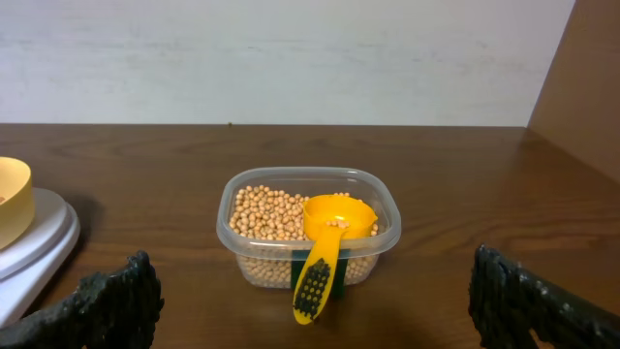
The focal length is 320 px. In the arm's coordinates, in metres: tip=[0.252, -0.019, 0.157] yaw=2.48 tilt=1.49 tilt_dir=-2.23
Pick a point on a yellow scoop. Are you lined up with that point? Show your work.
Yellow scoop: at (330, 209)
Spot straight below the gripper: below the image
Offset right in the image ≈ 0.025 m
Offset up in the image ≈ 0.186 m
Image right, in the arm's axes = (cos(yaw), sin(yaw)) = (cos(2.48), sin(2.48)) = (-0.789, 0.614)
Image up, in the arm's axes = (-sin(yaw), cos(yaw)) = (-0.614, -0.789)
Move = offset right × image right + offset up × image up = 0.025 × (-0.789, 0.614) + 0.186 × (-0.614, -0.789) = (-0.134, -0.131) m
New position = tip + move = (0.252, -0.019) + (-0.134, -0.131) = (0.118, -0.150) m
Length of the move = √((-0.134)² + (-0.131)²) = 0.187 m
Lined up (within 0.02 m)? 0.187 ≥ 0.02, so no
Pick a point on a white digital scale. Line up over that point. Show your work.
White digital scale: at (33, 256)
Spot straight below the gripper: below the image
Offset right in the image ≈ -0.233 m
Offset up in the image ≈ 0.130 m
Image right, in the arm's axes = (cos(yaw), sin(yaw)) = (cos(2.48), sin(2.48)) = (-0.789, 0.614)
Image up, in the arm's axes = (-sin(yaw), cos(yaw)) = (-0.614, -0.789)
Move = offset right × image right + offset up × image up = -0.233 × (-0.789, 0.614) + 0.130 × (-0.614, -0.789) = (0.104, -0.246) m
New position = tip + move = (0.252, -0.019) + (0.104, -0.246) = (0.356, -0.265) m
Length of the move = √(0.104² + (-0.246)²) = 0.267 m
Already lined up (within 0.02 m)? 0.267 ≥ 0.02, so no
